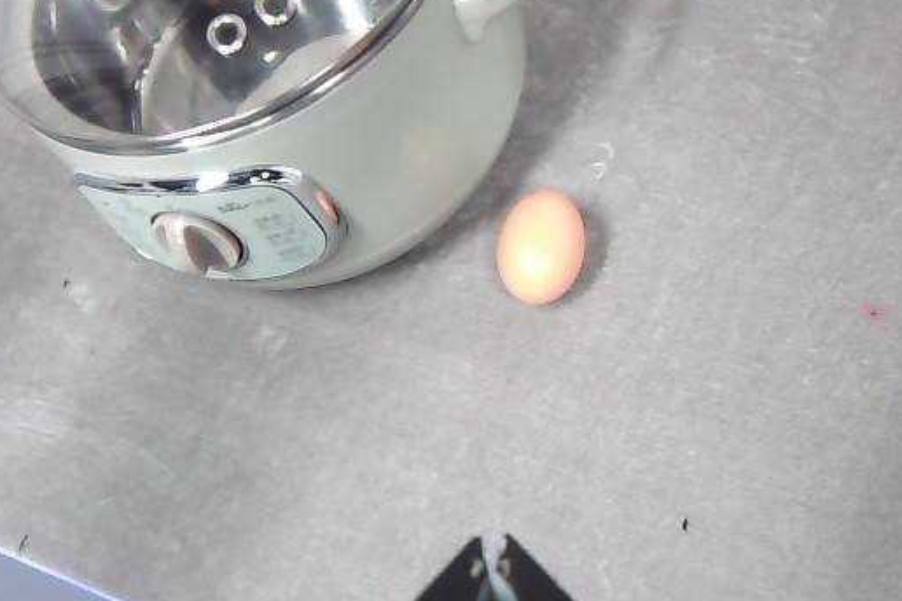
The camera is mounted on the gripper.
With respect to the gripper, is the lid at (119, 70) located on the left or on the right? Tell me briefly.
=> Left, I think.
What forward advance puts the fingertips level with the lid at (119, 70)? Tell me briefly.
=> Something like 35.9 cm.
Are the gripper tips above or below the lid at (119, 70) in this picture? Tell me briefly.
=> The gripper tips appear below the lid at (119, 70) in the picture.
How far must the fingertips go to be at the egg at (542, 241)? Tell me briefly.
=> Roughly 26.7 cm.
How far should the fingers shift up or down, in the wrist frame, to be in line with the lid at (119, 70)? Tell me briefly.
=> 8.6 cm up in the wrist view.
